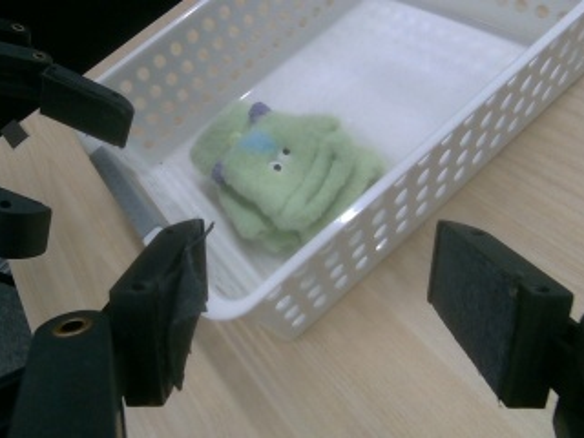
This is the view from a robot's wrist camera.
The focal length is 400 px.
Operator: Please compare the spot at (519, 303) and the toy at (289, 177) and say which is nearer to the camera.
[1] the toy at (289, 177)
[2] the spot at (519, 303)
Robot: 2
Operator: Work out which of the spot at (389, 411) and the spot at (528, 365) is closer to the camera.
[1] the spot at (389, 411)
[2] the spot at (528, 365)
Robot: 2
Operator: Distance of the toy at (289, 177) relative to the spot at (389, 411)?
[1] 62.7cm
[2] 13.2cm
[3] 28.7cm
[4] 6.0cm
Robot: 2
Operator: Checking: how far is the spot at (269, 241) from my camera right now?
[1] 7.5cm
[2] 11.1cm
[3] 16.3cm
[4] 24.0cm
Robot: 4
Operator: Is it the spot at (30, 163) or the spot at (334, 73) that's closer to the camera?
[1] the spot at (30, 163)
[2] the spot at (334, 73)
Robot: 2
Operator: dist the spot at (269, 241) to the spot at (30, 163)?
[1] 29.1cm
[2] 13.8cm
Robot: 1
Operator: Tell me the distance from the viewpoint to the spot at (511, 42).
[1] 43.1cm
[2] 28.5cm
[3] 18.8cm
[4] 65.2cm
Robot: 2
